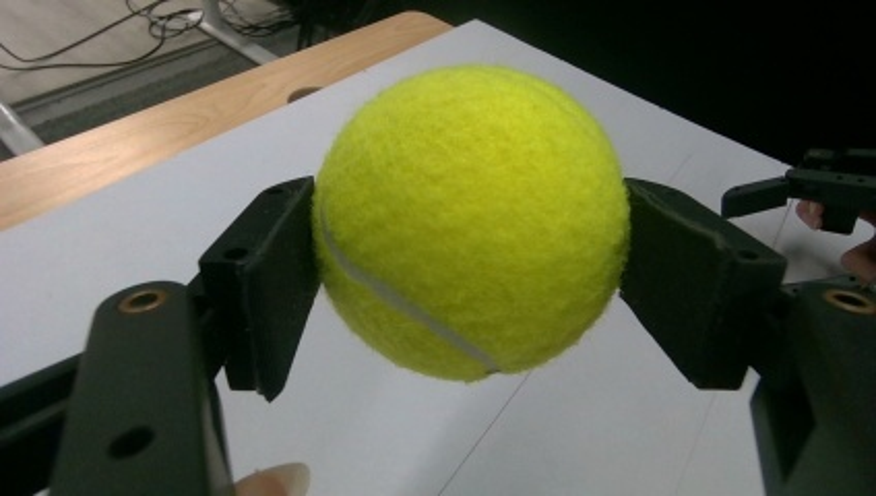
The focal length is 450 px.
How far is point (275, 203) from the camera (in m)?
0.090
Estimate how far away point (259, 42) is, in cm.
182.5
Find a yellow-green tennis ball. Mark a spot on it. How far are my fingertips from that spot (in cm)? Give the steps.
Where the fingertips would meet: pixel (457, 228), depth ~ 10.8 cm
Yellow-green tennis ball: pixel (472, 209), depth ~ 6.5 cm
Forward = object depth - fingertip depth = 6.5 - 10.8 = -4.3 cm
Right of the fingertips ~ 0.0 cm
Down from the fingertips ~ -0.1 cm
Total distance = sqrt(forward**2 + right**2 + down**2) = sqrt((-4.3)**2 + 0.0**2 + (-0.1)**2) = 4.3 cm
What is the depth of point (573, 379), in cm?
26.1
